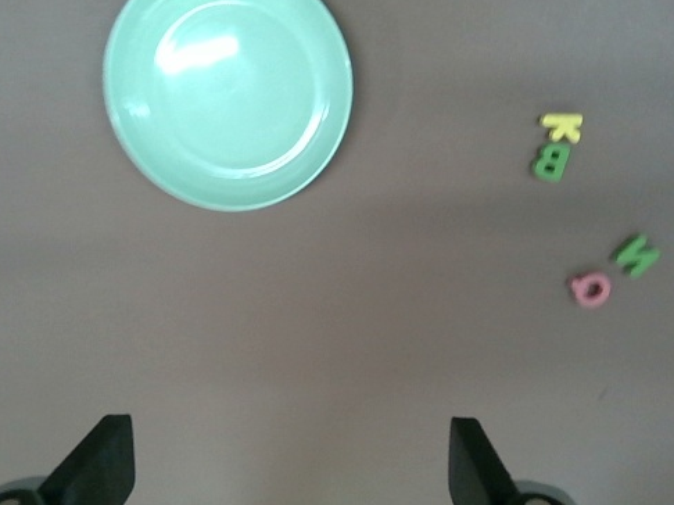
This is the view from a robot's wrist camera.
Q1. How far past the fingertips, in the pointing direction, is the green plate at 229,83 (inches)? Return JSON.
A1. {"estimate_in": 11.9}

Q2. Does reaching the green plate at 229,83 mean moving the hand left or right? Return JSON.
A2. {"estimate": "left"}

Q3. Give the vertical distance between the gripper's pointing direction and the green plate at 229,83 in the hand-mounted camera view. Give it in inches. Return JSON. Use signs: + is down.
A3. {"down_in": -6.7}

